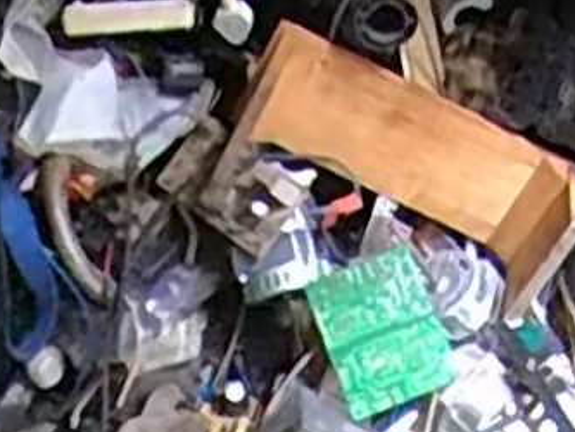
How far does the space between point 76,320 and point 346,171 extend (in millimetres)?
263

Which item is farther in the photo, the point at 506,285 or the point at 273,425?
the point at 506,285

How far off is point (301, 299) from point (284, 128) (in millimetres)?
148

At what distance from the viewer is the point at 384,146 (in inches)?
42.33

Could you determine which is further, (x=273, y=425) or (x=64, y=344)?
(x=64, y=344)

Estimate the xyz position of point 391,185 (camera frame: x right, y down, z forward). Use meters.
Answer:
(0.093, -0.027, 1.108)

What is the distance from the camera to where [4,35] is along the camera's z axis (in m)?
1.029

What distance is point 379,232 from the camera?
1.107 m

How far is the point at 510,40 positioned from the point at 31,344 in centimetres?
48.2

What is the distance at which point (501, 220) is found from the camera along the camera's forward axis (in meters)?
1.106

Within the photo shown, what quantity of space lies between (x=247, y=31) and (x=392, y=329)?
0.925ft

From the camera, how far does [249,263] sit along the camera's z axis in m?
1.057

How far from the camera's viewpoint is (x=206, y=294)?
1166 mm

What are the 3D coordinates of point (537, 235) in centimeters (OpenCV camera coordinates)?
(21.9, 1.8, 106.8)

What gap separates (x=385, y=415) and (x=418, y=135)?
0.786 feet

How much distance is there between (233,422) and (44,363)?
0.566 ft

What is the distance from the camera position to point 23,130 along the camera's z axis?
40.61 inches

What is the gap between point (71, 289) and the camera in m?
1.062

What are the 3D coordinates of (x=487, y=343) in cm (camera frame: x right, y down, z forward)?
(17.1, 10.9, 104.8)

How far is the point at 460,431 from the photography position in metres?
1.012
